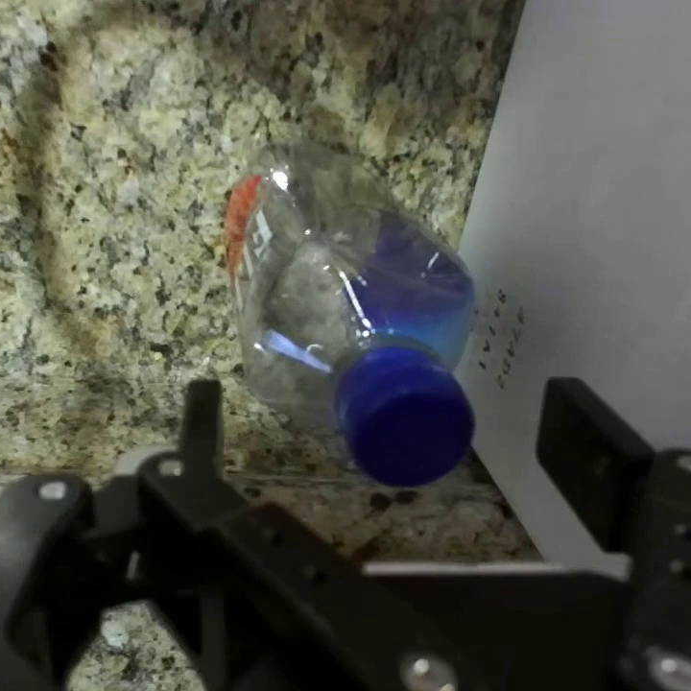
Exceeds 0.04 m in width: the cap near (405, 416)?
nope
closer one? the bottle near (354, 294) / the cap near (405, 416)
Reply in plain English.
The cap is closest.
